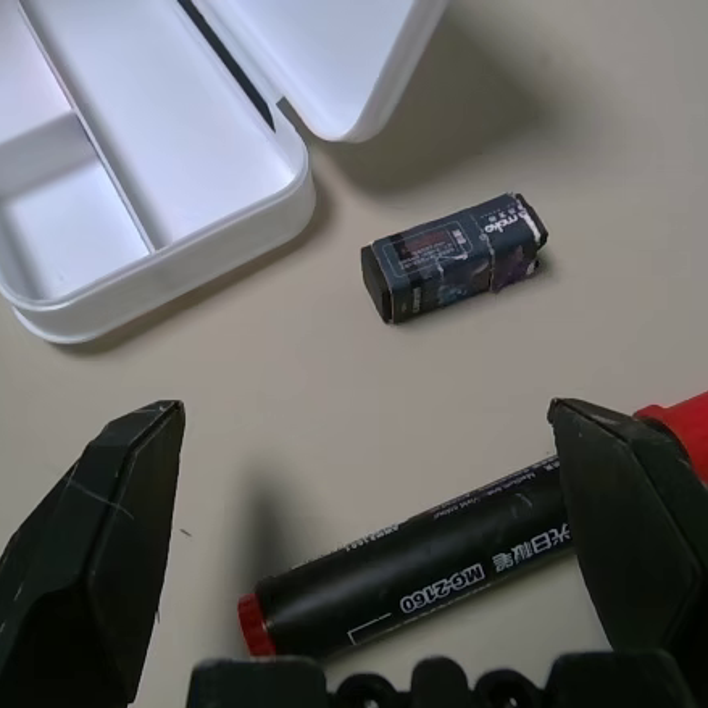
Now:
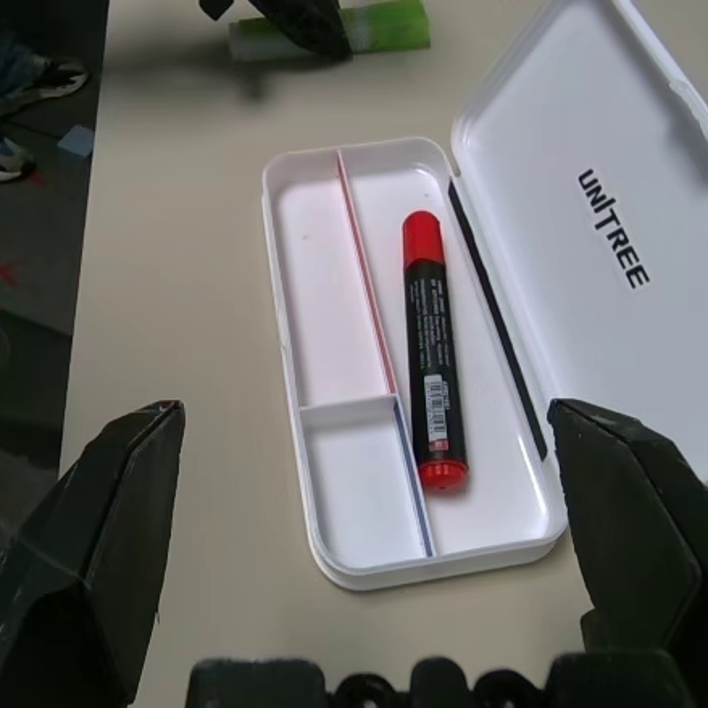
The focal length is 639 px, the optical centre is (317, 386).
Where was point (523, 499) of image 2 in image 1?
[264, 173]
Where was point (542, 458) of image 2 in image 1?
[274, 123]
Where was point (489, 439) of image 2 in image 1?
[212, 129]
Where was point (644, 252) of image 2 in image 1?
out of view
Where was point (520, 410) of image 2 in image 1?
[240, 89]
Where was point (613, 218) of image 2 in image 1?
out of view
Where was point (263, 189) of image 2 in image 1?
out of view
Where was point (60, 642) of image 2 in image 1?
on the gripper
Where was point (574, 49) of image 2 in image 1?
out of view
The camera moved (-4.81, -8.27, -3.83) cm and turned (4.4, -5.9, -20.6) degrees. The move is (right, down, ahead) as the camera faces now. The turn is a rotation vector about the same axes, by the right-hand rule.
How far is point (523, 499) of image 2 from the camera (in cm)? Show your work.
Match in image 1: (264, 173)
Lens distortion: small
Without the rotation = (264, 173) rotated by (-4.4, 5.9, 20.6) degrees = (397, 232)
Shift in y = 232 − 499 = -267 px
Pixels from centre = 232 − 386 = -154 px
Depth = (focal length × move down − pixels from centre × move ahead) ÷ shift = (639 × (-8.27) − (-154) × (-3.83)) ÷ (-267) = (-5284.53 − 589.82) ÷ (-267) = -5874.35 ÷ (-267) = 22.0 cm
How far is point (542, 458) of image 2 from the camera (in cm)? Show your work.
Match in image 1: (274, 123)
Lens distortion: small
Without the rotation = (274, 123) rotated by (-4.4, 5.9, 20.6) degrees = (423, 190)
Shift in y = 190 − 458 = -268 px
Pixels from centre = 190 − 386 = -196 px
Depth = (focal length × move down − pixels from centre × move ahead) ÷ shift = (639 × (-8.27) − (-196) × (-3.83)) ÷ (-268) = (-5284.53 − 750.68) ÷ (-268) = -6035.21 ÷ (-268) = 22.5 cm
